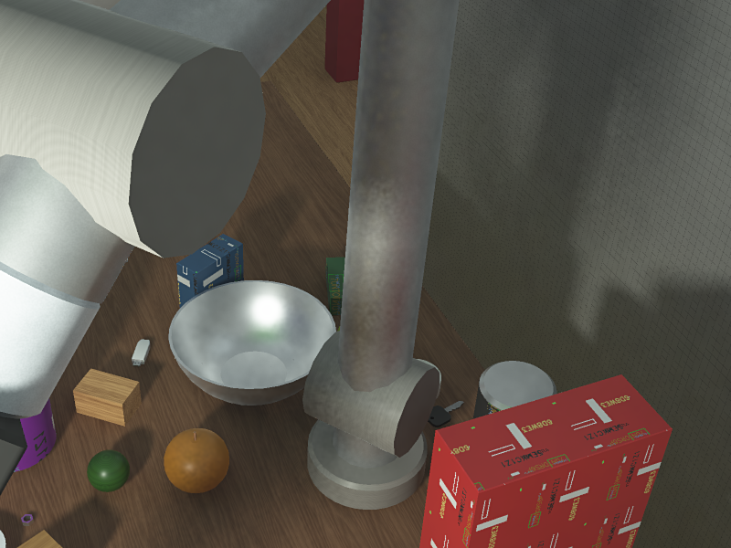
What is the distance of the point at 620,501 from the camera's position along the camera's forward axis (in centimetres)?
80.0

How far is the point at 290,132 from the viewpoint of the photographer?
60.44 inches

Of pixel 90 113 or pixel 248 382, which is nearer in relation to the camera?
pixel 90 113

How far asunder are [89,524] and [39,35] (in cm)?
63.8

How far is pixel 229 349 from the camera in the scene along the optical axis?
1124 mm

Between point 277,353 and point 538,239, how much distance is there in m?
0.503

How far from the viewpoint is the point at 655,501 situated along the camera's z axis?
1313mm

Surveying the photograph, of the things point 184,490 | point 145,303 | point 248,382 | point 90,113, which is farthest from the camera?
point 145,303

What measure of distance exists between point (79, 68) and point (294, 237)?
932mm

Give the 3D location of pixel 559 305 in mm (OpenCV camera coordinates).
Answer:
(279, 45, 1439)

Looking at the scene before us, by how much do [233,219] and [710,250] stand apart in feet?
1.989

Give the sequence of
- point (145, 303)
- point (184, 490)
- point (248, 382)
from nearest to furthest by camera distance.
point (184, 490)
point (248, 382)
point (145, 303)

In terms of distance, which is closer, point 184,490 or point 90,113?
point 90,113

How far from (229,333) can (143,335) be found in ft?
0.335

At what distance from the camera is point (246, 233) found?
131.7 centimetres

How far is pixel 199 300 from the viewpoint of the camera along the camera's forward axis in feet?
3.630

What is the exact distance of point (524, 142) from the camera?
56.66 inches

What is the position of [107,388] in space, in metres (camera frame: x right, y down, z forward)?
(-0.265, 0.118, 1.029)

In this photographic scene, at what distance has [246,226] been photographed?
1328 mm

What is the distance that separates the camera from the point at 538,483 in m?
0.732

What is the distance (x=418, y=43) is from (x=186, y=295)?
519mm

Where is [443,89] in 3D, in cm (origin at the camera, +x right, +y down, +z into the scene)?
(5.8, -13.8, 74.6)

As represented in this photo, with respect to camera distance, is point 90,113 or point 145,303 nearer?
point 90,113
